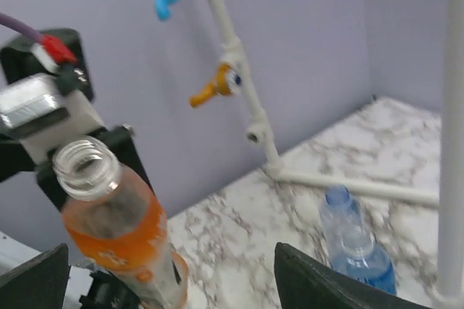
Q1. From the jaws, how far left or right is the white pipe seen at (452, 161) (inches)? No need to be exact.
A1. right: 10in

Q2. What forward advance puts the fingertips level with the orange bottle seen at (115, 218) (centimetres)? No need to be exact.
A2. about 3cm

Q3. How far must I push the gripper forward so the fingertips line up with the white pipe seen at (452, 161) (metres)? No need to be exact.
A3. about 0.15m

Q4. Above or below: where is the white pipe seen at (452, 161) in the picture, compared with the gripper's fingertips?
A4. above

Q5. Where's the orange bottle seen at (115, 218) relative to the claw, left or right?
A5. left

